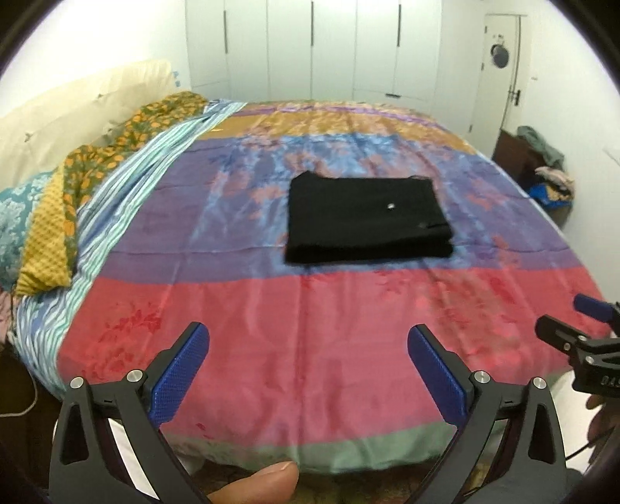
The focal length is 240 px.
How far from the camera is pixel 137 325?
0.292 meters

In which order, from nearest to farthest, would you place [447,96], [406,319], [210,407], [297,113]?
[210,407]
[406,319]
[297,113]
[447,96]

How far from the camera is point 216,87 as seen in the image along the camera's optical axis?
1773 millimetres

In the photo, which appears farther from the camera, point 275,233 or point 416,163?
point 416,163

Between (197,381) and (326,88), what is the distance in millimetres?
2361

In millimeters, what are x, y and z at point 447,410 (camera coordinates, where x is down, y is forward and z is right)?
(58, 64, 53)

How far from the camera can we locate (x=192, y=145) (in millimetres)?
774

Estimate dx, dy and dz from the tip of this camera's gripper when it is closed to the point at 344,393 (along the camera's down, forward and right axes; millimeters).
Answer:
(123, 109, 43)

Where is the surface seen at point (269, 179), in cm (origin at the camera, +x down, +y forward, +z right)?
(-19.0, 57.2, -9.4)

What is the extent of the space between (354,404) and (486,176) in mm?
846

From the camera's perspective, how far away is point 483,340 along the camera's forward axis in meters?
0.263

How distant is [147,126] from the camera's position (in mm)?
766

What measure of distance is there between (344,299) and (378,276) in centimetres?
7.3

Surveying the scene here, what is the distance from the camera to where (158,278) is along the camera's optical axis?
1.177 feet

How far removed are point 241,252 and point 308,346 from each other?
0.666 feet

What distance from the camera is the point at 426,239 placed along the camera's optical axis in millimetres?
385

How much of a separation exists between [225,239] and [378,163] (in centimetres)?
48.1

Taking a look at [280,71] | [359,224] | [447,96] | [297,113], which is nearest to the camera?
[359,224]

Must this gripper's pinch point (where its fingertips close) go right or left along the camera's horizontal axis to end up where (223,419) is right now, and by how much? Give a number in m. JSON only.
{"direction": "left", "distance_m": 0.094}

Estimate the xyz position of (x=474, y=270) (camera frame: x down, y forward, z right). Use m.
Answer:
(0.028, 0.365, 0.313)

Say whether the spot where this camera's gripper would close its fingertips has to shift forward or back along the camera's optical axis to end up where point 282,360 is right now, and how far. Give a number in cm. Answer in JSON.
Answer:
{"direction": "forward", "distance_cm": 14.1}

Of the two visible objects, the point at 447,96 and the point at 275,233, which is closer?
the point at 275,233

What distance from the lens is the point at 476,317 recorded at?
0.970 ft

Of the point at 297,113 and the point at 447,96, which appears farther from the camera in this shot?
the point at 447,96

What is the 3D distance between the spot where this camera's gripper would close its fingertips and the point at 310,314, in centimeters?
19.7

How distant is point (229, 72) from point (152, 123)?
4.774 feet

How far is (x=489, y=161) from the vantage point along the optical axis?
2.544ft
